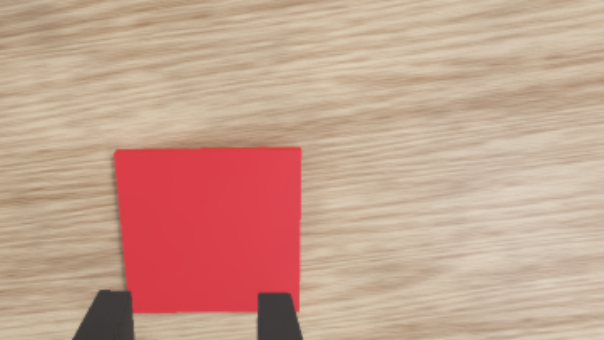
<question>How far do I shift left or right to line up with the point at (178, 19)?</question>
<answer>1.4 cm left</answer>
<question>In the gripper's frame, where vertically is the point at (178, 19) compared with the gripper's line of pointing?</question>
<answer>6.0 cm up</answer>
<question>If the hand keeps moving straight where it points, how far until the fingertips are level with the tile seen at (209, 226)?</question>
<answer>about 9.4 cm</answer>
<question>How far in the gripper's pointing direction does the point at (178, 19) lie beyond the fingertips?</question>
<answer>about 10.3 cm</answer>
